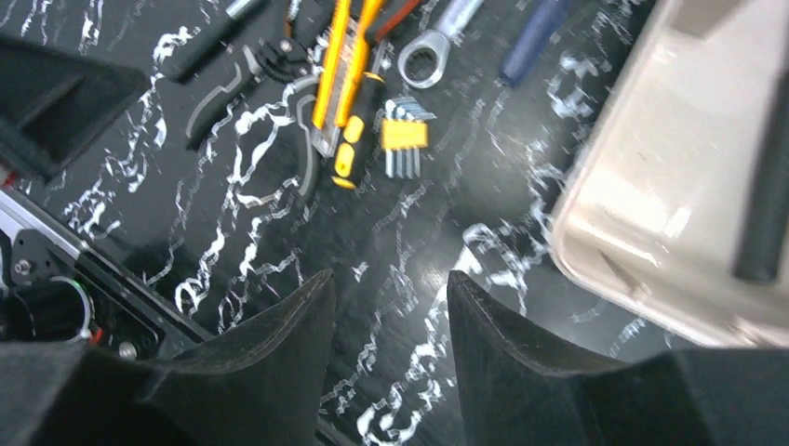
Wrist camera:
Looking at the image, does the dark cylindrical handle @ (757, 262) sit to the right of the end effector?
yep
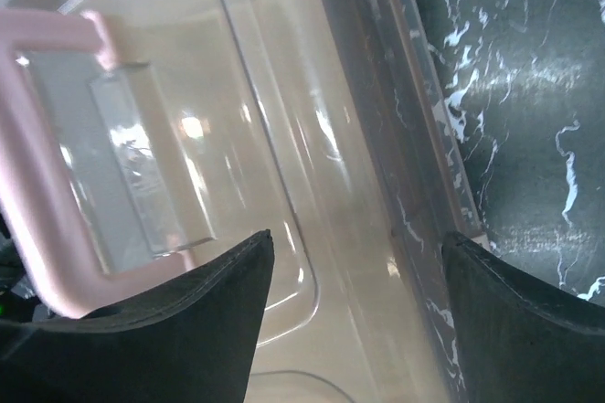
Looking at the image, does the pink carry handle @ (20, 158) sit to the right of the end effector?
nope
